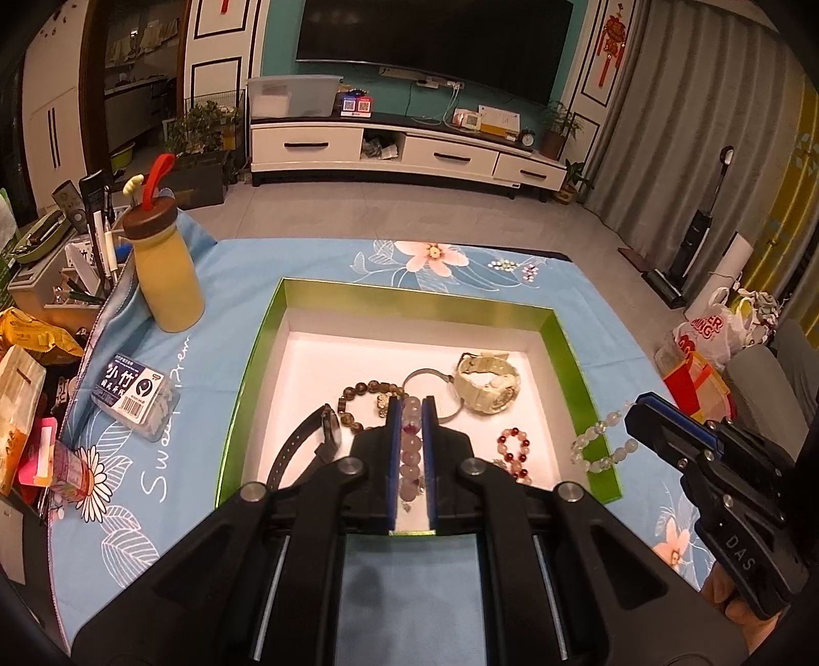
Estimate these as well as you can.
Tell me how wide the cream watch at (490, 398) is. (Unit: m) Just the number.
0.063
